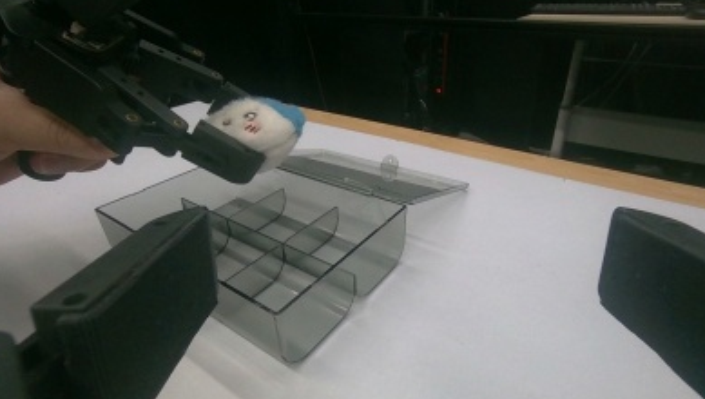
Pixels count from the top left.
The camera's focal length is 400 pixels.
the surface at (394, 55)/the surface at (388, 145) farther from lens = the surface at (394, 55)
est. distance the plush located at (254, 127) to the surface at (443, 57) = 180.7 centimeters
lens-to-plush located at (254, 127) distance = 21.9 centimeters
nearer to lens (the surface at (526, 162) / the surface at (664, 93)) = the surface at (526, 162)
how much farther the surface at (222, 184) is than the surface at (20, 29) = 18.3 centimeters
